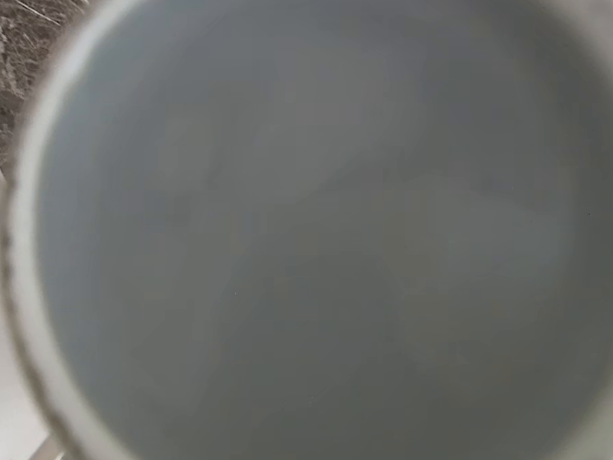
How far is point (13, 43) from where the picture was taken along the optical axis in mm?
275

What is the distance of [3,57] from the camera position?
0.26 meters

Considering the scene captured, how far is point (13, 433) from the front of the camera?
21.3 centimetres

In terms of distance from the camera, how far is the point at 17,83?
271 millimetres
